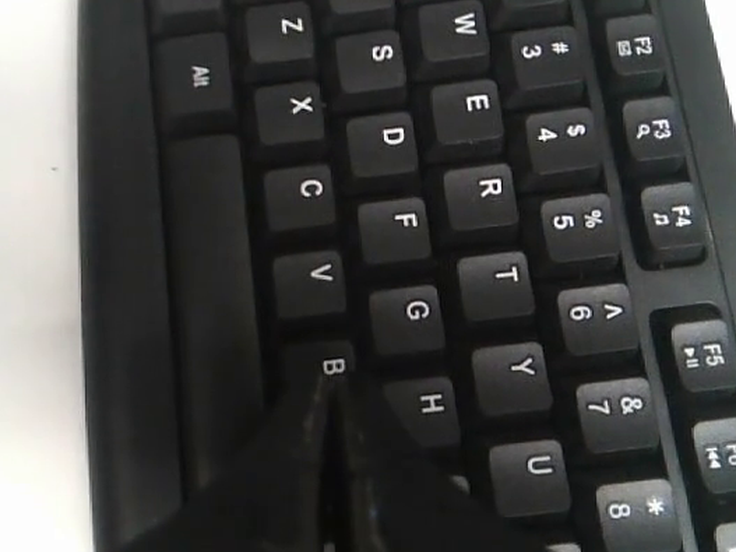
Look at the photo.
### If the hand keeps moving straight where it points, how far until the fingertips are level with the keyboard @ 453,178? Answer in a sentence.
Ignoring sideways offset, the keyboard @ 453,178 is ahead of the fingertips along the gripper's axis by 1.7 in.

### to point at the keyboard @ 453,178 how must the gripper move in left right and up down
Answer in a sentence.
In the plane at right angles to the fingers, the tool must move to align with the keyboard @ 453,178 by 1.0 in to the right and 1.6 in up.

